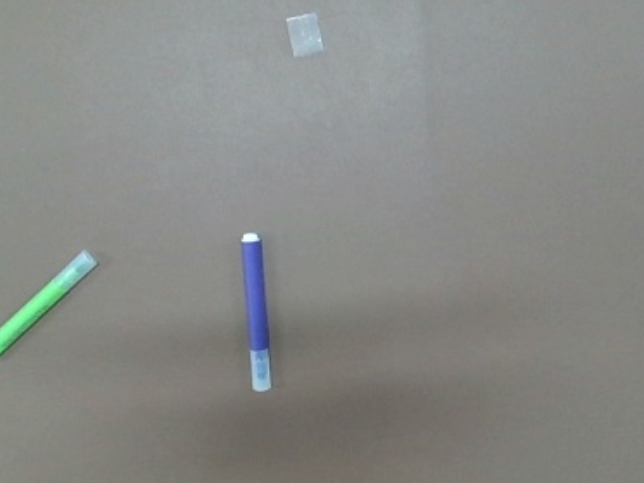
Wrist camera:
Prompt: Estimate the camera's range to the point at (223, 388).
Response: 56.1 centimetres

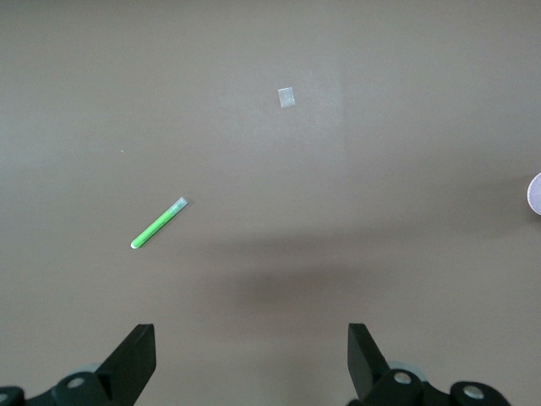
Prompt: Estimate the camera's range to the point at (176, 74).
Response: 54.7 centimetres

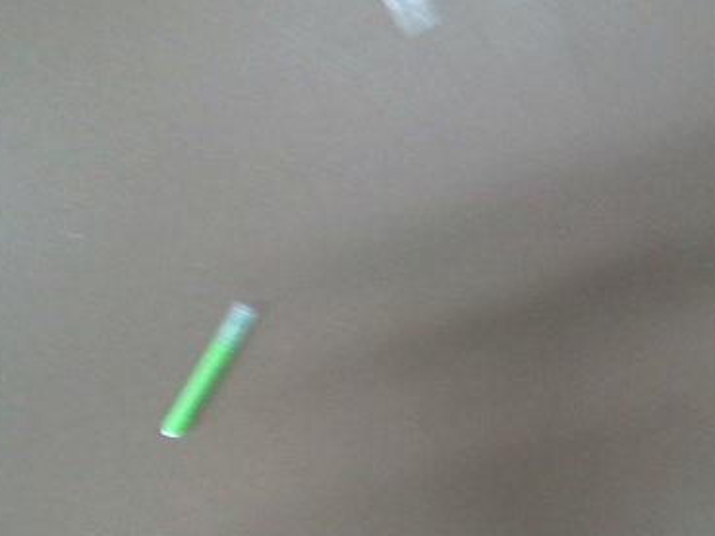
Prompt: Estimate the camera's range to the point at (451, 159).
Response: 52.2 centimetres

